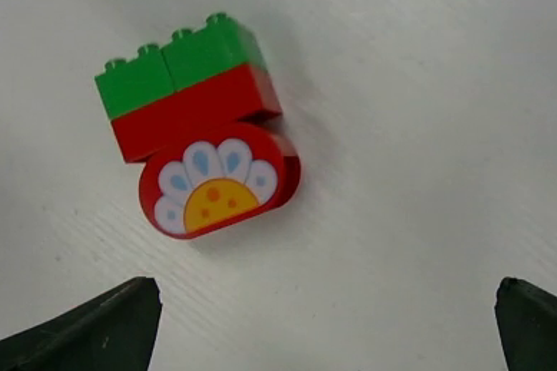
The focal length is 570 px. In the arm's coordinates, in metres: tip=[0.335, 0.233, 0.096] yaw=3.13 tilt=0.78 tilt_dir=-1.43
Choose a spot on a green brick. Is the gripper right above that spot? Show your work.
Green brick: pixel (131, 85)
Spot straight below the gripper: (361, 238)
Error right in the picture: about -0.090 m
Error up in the picture: about 0.065 m
Picture right, in the arm's axes = (cos(yaw), sin(yaw)) = (cos(3.13), sin(3.13)) = (-1.000, 0.012)
Picture up, in the arm's axes = (-sin(yaw), cos(yaw)) = (-0.012, -1.000)
Move = error right * picture right + error up * picture up = -0.090 * (-1.000, 0.012) + 0.065 * (-0.012, -1.000) = (0.089, -0.066) m
New position = tip + move = (0.335, 0.233) + (0.089, -0.066) = (0.424, 0.167) m
Length of the move = sqrt(0.089^2 + (-0.066)^2) = 0.111 m
Lined up (within 0.02 m)? 0.111 >= 0.02, so no
